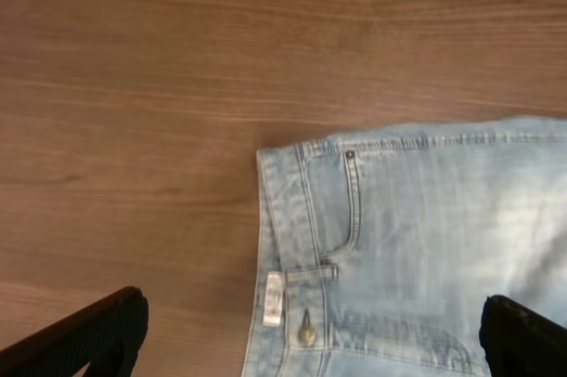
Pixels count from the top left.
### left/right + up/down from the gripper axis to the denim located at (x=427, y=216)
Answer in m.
Go 0.116 m right and 0.120 m down.

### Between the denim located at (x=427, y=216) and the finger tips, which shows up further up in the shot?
In the shot, the denim located at (x=427, y=216) appears further up.

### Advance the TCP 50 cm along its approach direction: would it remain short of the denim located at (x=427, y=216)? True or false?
false

